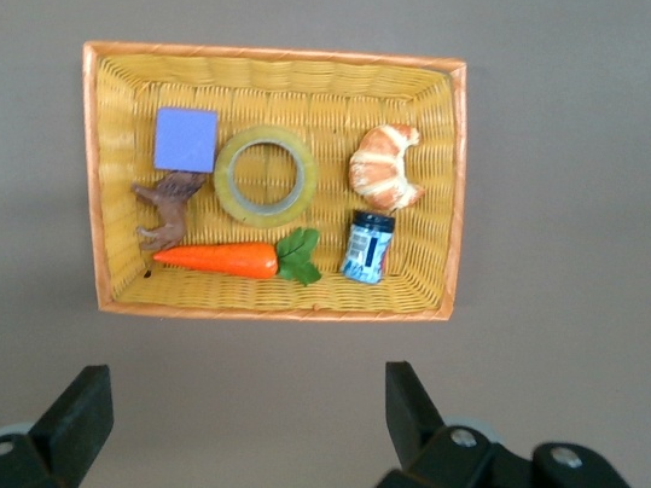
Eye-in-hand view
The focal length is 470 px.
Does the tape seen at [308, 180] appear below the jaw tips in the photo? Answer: no
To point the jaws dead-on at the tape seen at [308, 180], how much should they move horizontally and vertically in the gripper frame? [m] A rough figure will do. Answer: 0.04 right; 0.04 up
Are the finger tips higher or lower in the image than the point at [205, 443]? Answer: higher
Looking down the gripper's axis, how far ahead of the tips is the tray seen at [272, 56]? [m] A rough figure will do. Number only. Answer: 0.33
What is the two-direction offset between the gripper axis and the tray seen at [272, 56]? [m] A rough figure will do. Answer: 0.01 right; 0.17 up
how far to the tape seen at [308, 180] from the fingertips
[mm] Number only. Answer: 353
